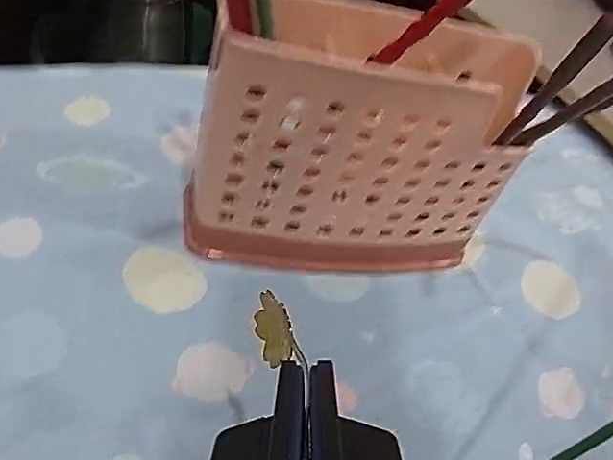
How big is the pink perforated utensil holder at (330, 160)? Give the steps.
Real span: about 15.8 cm
Edge pixels: (338, 271), (386, 5)
Span in pixels = sqrt((386 - 338)^2 + (271 - 5)^2) = 270 px
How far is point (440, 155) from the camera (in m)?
0.304
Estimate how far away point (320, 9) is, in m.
0.295
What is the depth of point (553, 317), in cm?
37.5
